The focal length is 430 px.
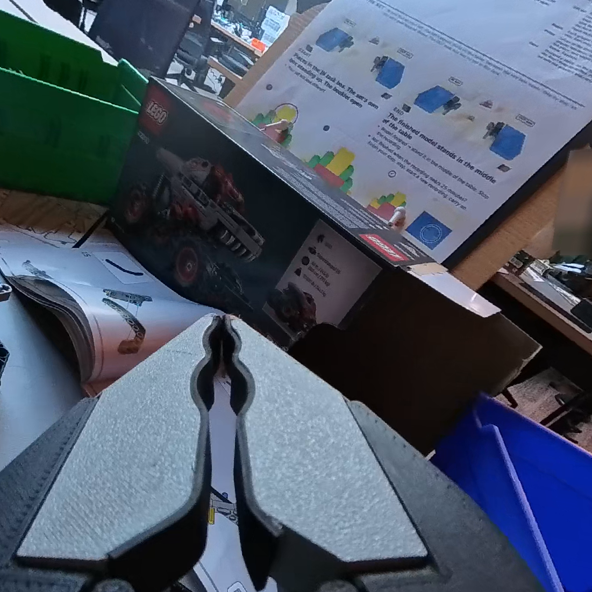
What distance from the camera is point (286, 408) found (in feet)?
0.302

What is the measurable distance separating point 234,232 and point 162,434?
269 mm

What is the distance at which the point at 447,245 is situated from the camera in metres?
0.419

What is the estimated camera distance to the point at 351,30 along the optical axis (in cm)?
50.8

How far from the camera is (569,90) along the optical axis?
444mm

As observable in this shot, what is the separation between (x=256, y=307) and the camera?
332 mm

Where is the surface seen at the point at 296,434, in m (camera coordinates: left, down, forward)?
(0.001, 0.028, 0.085)

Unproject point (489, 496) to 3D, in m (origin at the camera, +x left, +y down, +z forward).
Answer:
(-0.101, 0.111, 0.240)

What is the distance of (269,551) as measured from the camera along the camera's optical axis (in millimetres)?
66

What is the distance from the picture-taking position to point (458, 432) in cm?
29.7

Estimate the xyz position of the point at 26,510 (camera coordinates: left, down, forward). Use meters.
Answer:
(0.044, 0.035, 0.060)

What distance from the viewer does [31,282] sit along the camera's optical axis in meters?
0.271

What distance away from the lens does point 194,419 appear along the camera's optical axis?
0.085 metres
